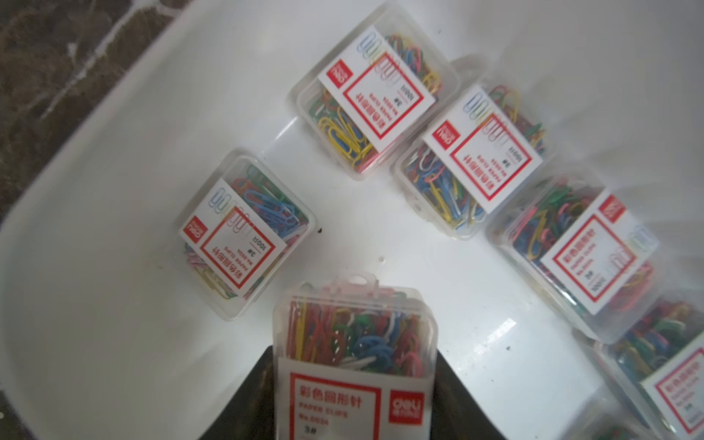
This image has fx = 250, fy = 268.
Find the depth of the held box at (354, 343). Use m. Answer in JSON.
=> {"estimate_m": 0.072}
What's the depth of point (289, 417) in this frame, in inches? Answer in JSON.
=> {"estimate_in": 2.9}
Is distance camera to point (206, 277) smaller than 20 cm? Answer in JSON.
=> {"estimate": true}
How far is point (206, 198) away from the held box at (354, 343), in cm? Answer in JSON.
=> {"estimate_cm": 10.0}
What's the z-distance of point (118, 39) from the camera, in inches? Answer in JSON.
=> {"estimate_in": 6.0}
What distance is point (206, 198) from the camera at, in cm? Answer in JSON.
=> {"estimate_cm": 12.4}
